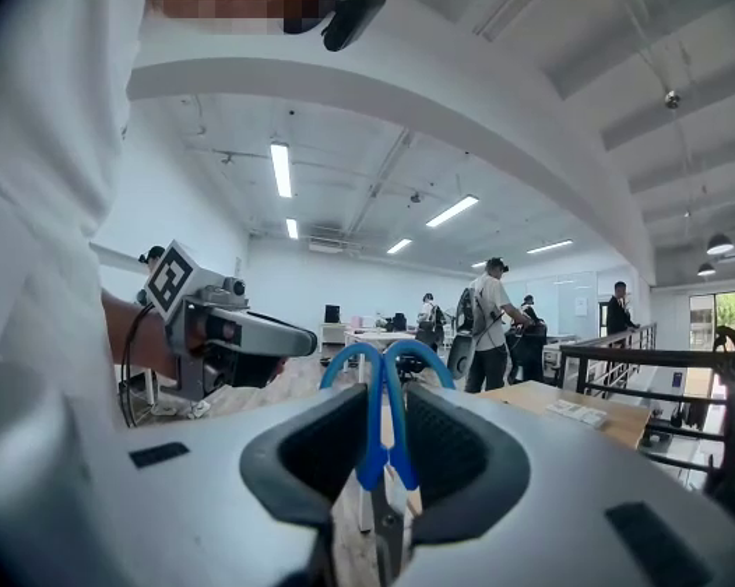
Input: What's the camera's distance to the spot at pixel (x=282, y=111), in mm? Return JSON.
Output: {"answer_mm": 1955}
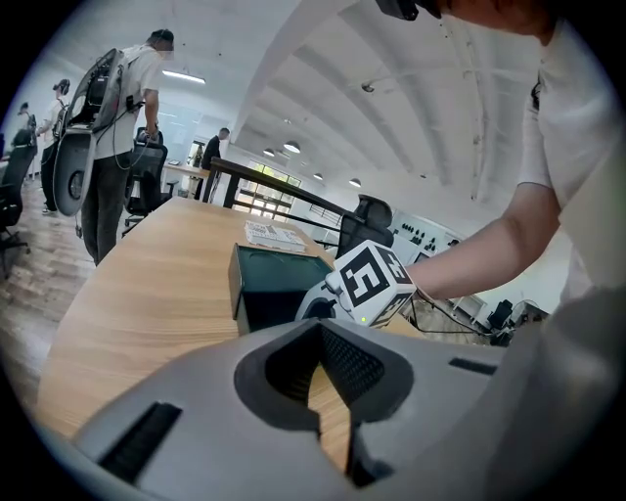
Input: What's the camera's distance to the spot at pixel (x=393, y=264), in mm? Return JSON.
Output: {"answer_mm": 153}
